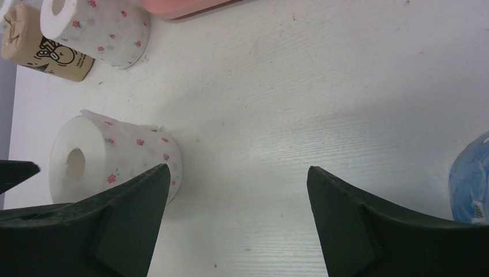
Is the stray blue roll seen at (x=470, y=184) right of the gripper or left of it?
right

